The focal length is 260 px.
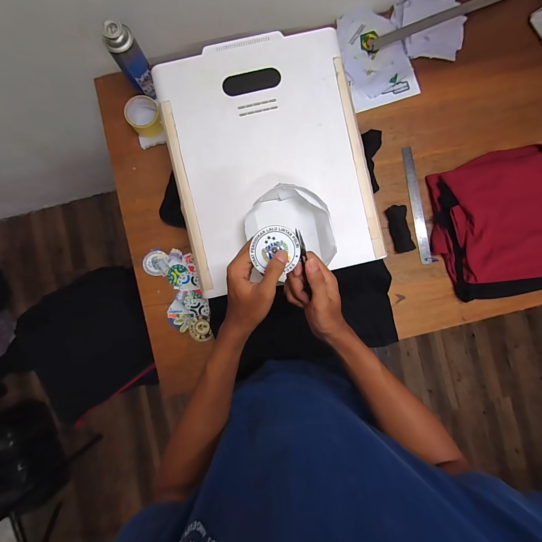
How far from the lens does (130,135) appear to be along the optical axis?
71.7 cm

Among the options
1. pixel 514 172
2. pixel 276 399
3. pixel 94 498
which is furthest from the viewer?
pixel 94 498

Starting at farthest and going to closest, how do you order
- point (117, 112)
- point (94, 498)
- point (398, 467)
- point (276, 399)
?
point (94, 498), point (117, 112), point (276, 399), point (398, 467)

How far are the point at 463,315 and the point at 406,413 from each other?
1.642 feet

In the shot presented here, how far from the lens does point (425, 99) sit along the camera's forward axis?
724 mm

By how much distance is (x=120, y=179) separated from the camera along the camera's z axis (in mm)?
708

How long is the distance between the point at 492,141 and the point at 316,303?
800 millimetres

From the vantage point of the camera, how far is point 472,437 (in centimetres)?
147.3

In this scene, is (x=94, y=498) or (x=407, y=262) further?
(x=94, y=498)

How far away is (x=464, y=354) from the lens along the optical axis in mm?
1496

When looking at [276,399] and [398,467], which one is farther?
[276,399]

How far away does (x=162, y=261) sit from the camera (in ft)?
2.280

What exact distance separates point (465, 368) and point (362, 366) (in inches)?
60.91

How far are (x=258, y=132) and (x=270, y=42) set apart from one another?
19.6cm

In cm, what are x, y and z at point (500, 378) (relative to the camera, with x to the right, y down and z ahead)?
(133.4, 62.6, 151.3)

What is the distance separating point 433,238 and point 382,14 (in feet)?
2.121

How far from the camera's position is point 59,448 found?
4.451 feet

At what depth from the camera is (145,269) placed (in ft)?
2.286

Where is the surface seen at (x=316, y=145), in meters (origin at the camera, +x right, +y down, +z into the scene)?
(0.097, -0.266, 0.550)

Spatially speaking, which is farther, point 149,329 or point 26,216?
point 26,216

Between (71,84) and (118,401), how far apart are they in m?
1.752

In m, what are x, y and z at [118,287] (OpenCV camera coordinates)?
(-0.567, 0.063, 0.968)

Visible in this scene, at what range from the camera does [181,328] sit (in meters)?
0.692
